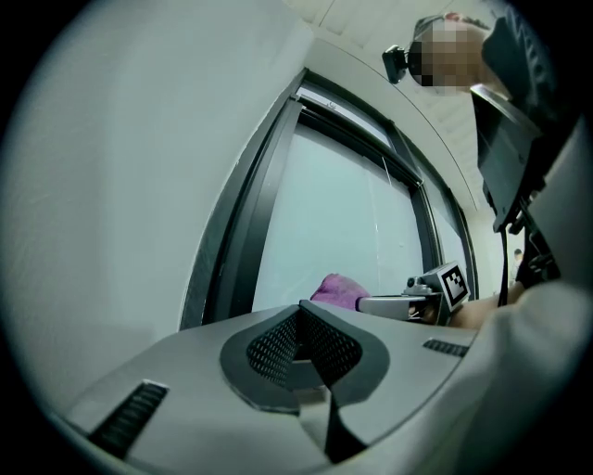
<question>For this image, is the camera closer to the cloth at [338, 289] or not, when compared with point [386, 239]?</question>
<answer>yes</answer>
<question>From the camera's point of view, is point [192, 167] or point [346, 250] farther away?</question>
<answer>point [346, 250]</answer>
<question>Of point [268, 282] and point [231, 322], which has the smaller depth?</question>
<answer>point [231, 322]</answer>
